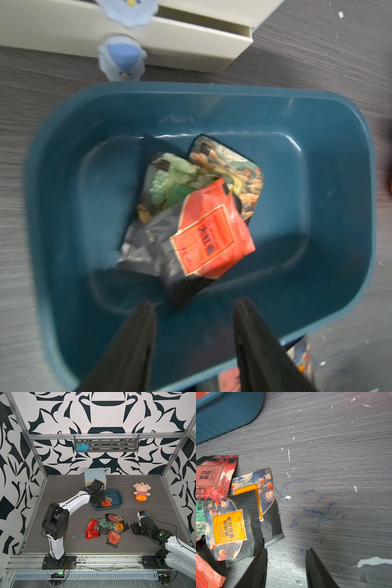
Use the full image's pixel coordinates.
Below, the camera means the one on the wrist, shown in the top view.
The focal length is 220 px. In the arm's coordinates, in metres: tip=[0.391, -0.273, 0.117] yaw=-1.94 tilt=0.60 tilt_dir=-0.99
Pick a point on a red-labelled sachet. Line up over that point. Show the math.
Red-labelled sachet: at (210, 234)
Going straight down, the gripper lands at: (154, 266)
Gap right in the picture ≈ 0.037 m
Gap up in the picture ≈ 0.022 m
Picture right, in the arm's axes = (cos(yaw), sin(yaw)) = (cos(-1.94), sin(-1.94)) = (-0.361, -0.933)
Picture up, in the arm's axes = (-sin(yaw), cos(yaw)) = (0.933, -0.361)
Move = gap right * picture right + gap up * picture up = 0.037 * (-0.361, -0.933) + 0.022 * (0.933, -0.361) = (0.007, -0.042) m
Target = tip + move = (0.391, -0.273) + (0.007, -0.042) = (0.398, -0.315) m
Length of the move = sqrt(0.007^2 + (-0.042)^2) = 0.043 m
Lined up to begin with (within 0.02 m)? 0.043 >= 0.02, so no
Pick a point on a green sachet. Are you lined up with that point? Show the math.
Green sachet: at (169, 179)
Going straight down, the gripper lands at: (154, 266)
Gap right in the picture ≈ 0.012 m
Gap up in the picture ≈ 0.058 m
Picture right, in the arm's axes = (cos(yaw), sin(yaw)) = (cos(-1.94), sin(-1.94)) = (-0.361, -0.933)
Picture up, in the arm's axes = (-sin(yaw), cos(yaw)) = (0.933, -0.361)
Move = gap right * picture right + gap up * picture up = 0.012 * (-0.361, -0.933) + 0.058 * (0.933, -0.361) = (0.050, -0.032) m
Target = tip + move = (0.391, -0.273) + (0.050, -0.032) = (0.441, -0.305) m
Length of the move = sqrt(0.050^2 + (-0.032)^2) = 0.059 m
Lined up (within 0.02 m)? 0.059 >= 0.02, so no
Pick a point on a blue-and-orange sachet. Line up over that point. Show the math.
Blue-and-orange sachet: at (240, 169)
Going straight down, the gripper lands at: (154, 266)
Gap right in the picture ≈ 0.081 m
Gap up in the picture ≈ 0.068 m
Picture right, in the arm's axes = (cos(yaw), sin(yaw)) = (cos(-1.94), sin(-1.94)) = (-0.361, -0.933)
Picture up, in the arm's axes = (-sin(yaw), cos(yaw)) = (0.933, -0.361)
Move = gap right * picture right + gap up * picture up = 0.081 * (-0.361, -0.933) + 0.068 * (0.933, -0.361) = (0.034, -0.100) m
Target = tip + move = (0.391, -0.273) + (0.034, -0.100) = (0.425, -0.373) m
Length of the move = sqrt(0.034^2 + (-0.100)^2) = 0.106 m
Lined up to begin with (within 0.02 m)? 0.106 >= 0.02, so no
